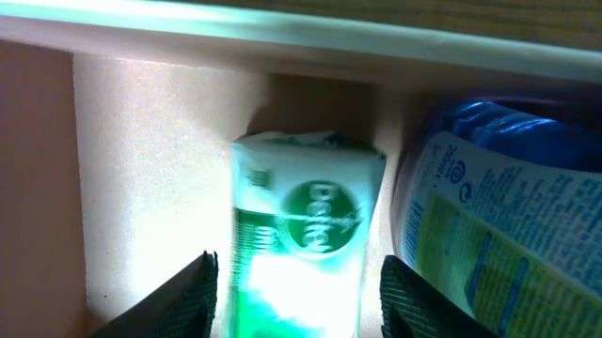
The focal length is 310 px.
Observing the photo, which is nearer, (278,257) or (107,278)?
(278,257)

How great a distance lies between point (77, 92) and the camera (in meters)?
0.127

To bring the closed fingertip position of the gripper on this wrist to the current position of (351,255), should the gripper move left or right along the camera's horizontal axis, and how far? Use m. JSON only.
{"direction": "right", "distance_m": 0.020}

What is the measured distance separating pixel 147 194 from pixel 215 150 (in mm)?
38

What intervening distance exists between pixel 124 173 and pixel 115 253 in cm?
4.1

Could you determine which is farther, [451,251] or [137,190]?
[137,190]

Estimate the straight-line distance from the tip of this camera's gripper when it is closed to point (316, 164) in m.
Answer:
0.039

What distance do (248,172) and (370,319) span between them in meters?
0.105

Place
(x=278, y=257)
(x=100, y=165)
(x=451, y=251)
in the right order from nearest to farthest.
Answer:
(x=451, y=251) → (x=278, y=257) → (x=100, y=165)

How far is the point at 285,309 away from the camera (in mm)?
117

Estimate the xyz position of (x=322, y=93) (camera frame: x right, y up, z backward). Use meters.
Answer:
(0.010, 0.031, -0.129)

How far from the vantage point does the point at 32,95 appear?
0.110 metres

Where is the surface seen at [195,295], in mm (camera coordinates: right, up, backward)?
(-27, -33, -78)

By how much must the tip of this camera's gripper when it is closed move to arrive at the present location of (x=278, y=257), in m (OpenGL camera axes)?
(-0.007, 0.002, -0.017)

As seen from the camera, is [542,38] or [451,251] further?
[542,38]

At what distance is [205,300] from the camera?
0.282 feet

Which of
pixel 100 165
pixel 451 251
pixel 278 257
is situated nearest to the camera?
pixel 451 251

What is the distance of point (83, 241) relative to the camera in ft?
0.468

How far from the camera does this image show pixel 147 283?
0.487ft

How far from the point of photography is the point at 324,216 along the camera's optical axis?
11.0 cm

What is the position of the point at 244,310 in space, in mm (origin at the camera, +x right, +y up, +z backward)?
(-21, -55, -117)

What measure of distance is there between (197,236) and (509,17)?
0.165m

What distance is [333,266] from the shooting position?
4.49 inches

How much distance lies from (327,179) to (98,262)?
0.120 meters

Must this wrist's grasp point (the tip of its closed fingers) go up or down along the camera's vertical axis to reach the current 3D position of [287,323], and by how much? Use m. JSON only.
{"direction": "down", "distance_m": 0.026}

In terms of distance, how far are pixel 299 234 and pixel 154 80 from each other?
87mm

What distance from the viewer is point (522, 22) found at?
0.408ft
